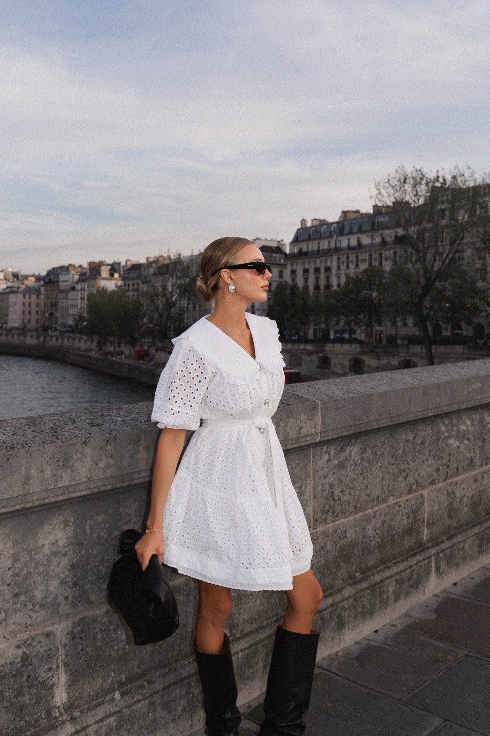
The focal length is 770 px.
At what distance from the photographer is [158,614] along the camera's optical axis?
221cm

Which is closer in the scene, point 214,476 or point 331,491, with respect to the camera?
point 214,476

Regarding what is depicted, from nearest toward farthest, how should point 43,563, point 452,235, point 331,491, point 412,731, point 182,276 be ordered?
point 43,563 < point 412,731 < point 331,491 < point 452,235 < point 182,276

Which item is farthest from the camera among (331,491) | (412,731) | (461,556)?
(461,556)

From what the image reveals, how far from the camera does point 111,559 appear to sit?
8.24ft

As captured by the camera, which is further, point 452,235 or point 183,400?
point 452,235

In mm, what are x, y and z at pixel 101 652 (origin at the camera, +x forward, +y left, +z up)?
(2512, 462, -915)

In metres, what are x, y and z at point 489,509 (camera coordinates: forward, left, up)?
(4.55, -1.42, -0.82)

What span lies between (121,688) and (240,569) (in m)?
0.63

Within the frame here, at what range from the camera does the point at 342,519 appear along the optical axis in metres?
3.43

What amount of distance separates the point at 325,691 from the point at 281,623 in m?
0.60

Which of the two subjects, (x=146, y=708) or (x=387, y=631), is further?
(x=387, y=631)

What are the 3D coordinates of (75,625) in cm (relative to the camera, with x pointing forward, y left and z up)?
(243, 53, -80)

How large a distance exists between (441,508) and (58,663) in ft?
7.68

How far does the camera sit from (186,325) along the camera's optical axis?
245ft

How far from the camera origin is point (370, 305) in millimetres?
65630

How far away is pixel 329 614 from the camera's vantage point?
332 centimetres

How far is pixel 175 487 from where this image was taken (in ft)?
7.92

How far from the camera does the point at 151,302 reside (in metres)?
74.8

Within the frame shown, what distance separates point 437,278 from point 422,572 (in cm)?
3740

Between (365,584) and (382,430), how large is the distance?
70 centimetres

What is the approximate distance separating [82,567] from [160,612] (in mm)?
352

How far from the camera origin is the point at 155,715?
2.65m
